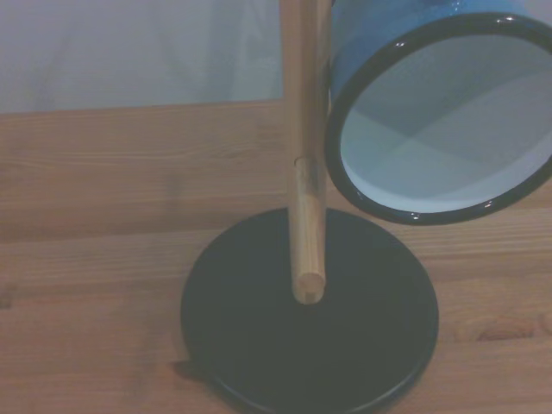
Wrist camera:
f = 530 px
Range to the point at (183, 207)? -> 40.3 centimeters
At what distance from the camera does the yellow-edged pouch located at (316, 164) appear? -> no yellow-edged pouch in view
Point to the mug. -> (440, 130)
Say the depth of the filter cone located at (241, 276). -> filter cone not found
